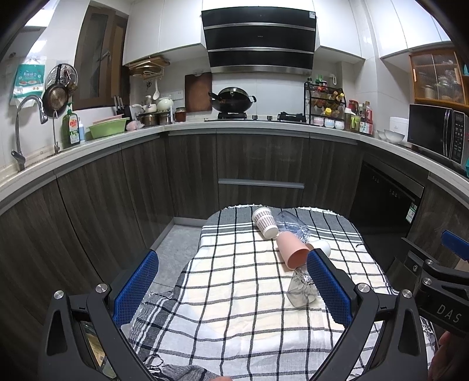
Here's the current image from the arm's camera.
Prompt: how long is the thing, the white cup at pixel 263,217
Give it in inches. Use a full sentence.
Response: The object referred to as the white cup at pixel 263,217 is roughly 4.5 inches long.

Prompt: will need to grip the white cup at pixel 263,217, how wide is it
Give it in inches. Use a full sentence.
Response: The real width of the white cup at pixel 263,217 is roughly 2.4 inches.

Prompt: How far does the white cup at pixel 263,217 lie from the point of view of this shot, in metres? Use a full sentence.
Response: The white cup at pixel 263,217 has a depth from the camera of 0.600 metres.

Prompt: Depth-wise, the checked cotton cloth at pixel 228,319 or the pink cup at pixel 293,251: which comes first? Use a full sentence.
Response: Checking the checked cotton cloth at pixel 228,319 against the pink cup at pixel 293,251, the one with less depth is the checked cotton cloth.

